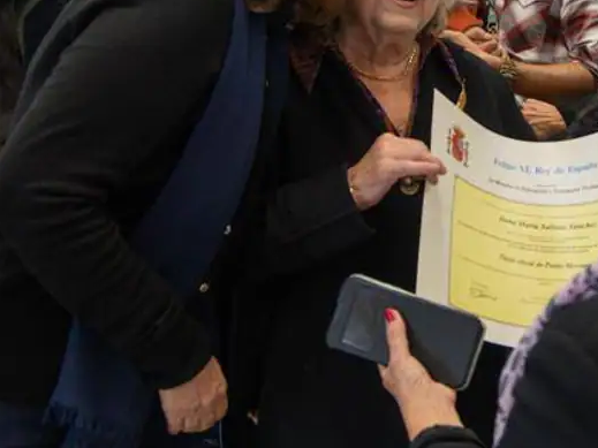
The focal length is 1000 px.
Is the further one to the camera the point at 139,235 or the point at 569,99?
the point at 569,99

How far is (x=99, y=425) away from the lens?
1259 mm

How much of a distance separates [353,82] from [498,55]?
0.66 m

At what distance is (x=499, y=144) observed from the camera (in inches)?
52.6

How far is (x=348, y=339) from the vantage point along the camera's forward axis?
1.08 meters

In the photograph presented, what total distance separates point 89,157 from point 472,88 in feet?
2.13

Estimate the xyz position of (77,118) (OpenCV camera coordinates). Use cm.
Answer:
(-23, -11, 109)

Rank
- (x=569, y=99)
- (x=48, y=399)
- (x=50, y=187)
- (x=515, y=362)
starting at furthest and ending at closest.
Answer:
(x=569, y=99), (x=48, y=399), (x=50, y=187), (x=515, y=362)

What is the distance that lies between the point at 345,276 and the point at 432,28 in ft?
1.36

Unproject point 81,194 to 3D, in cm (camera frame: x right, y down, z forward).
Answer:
(-23, -3, 111)

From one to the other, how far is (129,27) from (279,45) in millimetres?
223

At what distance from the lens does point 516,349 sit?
0.86m

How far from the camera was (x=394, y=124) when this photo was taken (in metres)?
1.42

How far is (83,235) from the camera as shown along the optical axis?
1.12 meters

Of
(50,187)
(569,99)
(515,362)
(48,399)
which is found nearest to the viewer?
(515,362)

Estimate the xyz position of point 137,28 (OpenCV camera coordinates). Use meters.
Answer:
(-0.17, -0.21, 1.10)

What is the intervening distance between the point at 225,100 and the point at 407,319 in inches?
13.0

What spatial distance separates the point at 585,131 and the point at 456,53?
246 mm

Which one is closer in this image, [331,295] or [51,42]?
[51,42]

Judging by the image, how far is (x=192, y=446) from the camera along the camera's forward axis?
4.81 ft

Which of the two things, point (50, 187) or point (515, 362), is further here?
point (50, 187)

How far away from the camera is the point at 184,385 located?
49.1 inches

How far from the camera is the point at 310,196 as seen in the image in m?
1.31
